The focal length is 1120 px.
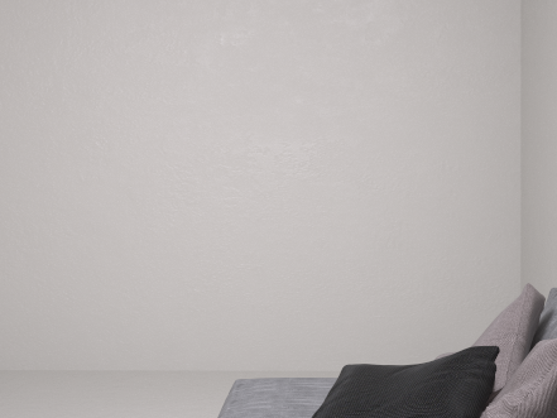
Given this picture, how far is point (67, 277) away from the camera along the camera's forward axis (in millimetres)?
6494

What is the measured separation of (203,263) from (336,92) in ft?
4.03

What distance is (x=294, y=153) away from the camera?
6.34 meters

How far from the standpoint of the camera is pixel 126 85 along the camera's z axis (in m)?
6.44

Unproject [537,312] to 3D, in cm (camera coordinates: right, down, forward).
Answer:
(64, 26, 273)

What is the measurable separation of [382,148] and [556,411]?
13.9ft

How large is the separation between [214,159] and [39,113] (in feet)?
3.41

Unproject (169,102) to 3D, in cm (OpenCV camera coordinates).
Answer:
(-62, -60, 642)

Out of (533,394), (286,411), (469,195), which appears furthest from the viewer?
(469,195)

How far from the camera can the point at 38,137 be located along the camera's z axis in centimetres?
650

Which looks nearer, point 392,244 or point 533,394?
point 533,394

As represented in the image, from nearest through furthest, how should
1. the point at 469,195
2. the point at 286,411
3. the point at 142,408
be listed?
the point at 286,411 < the point at 142,408 < the point at 469,195

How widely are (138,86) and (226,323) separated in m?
1.44

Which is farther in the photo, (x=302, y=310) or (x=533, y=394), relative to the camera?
(x=302, y=310)

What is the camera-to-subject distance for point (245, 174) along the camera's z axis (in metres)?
6.38

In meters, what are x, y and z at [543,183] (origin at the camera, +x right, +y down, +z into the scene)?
(1.26, -0.12, 5.25)

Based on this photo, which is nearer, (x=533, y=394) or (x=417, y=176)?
(x=533, y=394)

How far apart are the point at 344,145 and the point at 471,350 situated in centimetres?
383

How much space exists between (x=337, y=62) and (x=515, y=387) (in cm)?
429

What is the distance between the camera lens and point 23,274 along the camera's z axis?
21.4 ft

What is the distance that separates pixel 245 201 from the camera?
251 inches

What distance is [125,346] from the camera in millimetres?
6464

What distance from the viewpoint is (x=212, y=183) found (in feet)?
21.0
